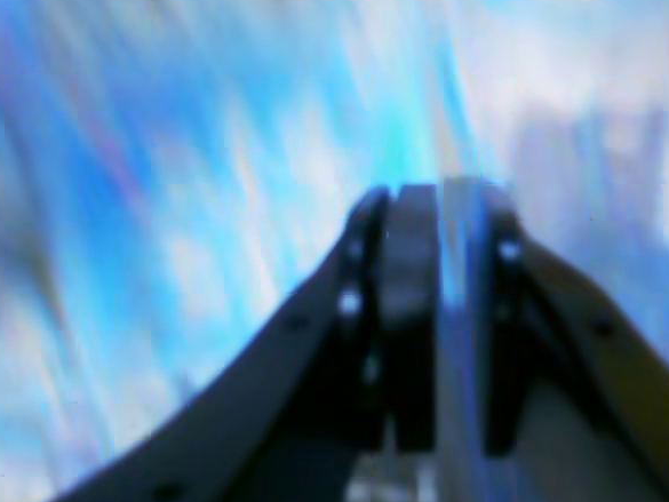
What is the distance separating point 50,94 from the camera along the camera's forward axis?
6.54 inches

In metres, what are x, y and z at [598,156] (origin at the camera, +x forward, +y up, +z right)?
(0.156, 0.025, 0.069)

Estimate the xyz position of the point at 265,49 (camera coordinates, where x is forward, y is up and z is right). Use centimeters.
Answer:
(16.1, 5.0, -1.6)

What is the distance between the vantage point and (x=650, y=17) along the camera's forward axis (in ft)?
0.50

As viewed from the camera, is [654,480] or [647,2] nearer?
[654,480]

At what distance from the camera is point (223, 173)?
16.4 centimetres

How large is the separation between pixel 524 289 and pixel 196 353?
4.04 inches

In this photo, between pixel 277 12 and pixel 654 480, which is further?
pixel 277 12

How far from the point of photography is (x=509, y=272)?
92 millimetres

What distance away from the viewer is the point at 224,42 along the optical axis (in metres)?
0.16

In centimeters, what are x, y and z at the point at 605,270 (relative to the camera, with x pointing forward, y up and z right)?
(15.8, -0.5, 7.2)

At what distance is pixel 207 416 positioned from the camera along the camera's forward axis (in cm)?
7.0

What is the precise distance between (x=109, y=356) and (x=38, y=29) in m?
0.08

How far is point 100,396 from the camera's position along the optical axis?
0.17 meters

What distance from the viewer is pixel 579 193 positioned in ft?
0.52

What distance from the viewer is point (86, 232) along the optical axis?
16.8cm

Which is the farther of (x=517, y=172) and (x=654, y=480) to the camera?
(x=517, y=172)

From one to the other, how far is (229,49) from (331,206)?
45mm

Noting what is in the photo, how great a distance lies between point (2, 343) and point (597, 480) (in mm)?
153

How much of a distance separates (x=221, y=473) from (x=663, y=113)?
0.475 feet
